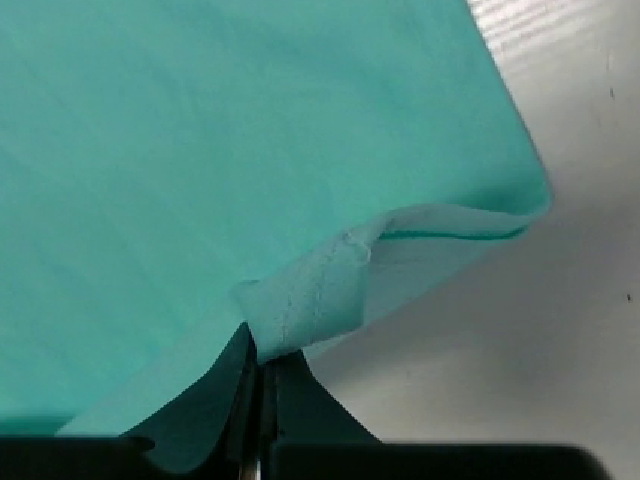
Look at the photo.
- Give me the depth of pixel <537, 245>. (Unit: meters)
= 0.200
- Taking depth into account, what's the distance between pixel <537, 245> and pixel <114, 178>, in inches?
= 6.8
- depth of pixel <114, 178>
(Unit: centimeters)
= 24.9
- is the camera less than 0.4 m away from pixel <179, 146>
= yes
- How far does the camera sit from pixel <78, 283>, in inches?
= 10.7
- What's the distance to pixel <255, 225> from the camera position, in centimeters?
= 23.3
